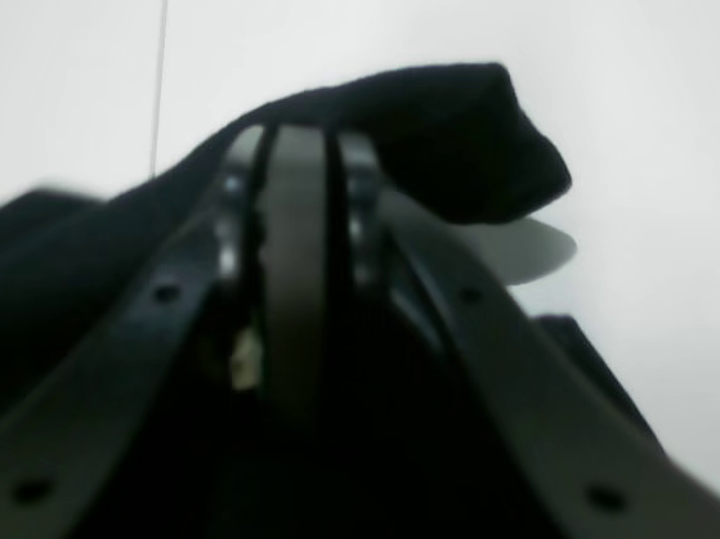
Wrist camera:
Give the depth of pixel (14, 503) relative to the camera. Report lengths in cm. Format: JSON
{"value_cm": 5.6}
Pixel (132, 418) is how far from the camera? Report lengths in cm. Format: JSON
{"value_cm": 6.7}
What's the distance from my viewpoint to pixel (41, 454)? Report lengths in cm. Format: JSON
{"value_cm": 6.2}
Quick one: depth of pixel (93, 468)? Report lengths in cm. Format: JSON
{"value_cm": 6.1}
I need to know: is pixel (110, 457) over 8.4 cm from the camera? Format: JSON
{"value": false}
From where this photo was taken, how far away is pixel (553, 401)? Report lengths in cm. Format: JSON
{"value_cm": 7.1}
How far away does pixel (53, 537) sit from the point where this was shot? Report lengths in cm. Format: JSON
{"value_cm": 5.3}
